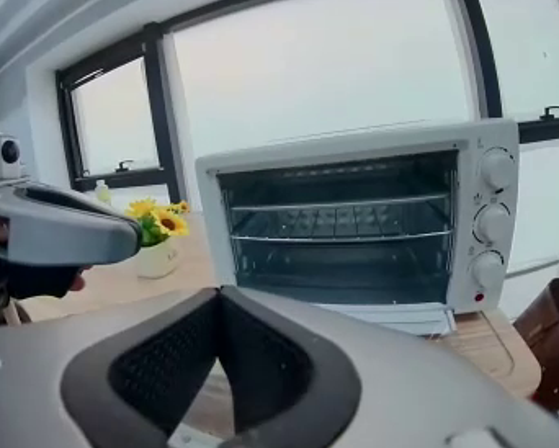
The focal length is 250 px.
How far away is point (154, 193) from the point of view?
138.3 centimetres

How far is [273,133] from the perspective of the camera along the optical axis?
48.19 inches

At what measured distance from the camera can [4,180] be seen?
3.96 inches

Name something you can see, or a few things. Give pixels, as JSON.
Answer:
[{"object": "glass door", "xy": [399, 318]}]

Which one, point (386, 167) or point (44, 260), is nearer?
point (44, 260)

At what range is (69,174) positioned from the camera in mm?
1370

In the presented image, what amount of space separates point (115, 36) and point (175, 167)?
36.61 inches

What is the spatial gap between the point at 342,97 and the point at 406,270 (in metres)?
0.995

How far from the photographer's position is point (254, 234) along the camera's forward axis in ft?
1.288

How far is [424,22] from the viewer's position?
0.931 m

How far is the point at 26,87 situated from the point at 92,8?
0.769 m

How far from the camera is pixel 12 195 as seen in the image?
0.306 feet

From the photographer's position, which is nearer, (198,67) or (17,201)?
(17,201)

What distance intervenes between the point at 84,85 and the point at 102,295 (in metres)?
1.653

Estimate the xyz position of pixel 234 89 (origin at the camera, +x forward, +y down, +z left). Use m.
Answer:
(1.154, -0.706, 0.216)

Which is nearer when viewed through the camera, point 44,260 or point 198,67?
point 44,260

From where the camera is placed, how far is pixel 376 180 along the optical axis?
321 millimetres

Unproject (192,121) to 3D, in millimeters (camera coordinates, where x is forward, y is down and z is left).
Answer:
(1250, -574, 486)
